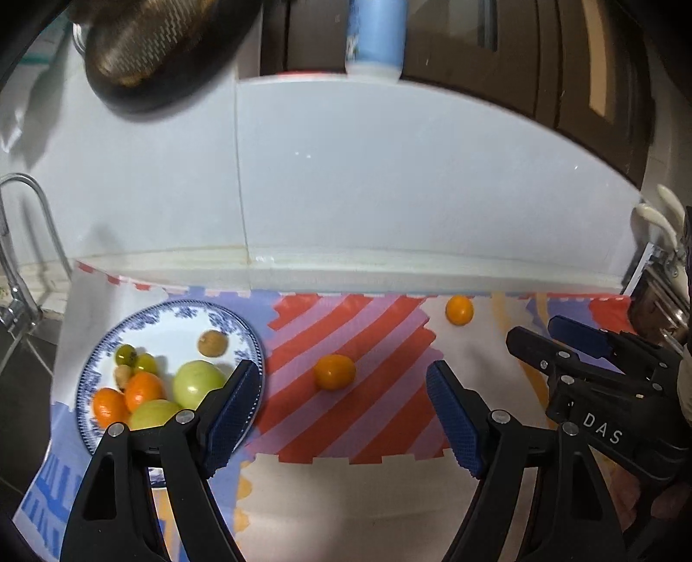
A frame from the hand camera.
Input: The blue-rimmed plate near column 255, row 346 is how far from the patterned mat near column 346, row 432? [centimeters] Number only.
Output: 11.6
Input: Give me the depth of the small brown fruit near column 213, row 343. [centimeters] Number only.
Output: 22.6
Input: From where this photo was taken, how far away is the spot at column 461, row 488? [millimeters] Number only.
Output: 148
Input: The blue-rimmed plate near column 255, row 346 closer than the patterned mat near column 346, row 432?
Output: No.
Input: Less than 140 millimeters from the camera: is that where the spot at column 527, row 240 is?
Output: No.
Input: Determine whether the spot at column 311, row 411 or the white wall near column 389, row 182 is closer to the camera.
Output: spot at column 311, row 411
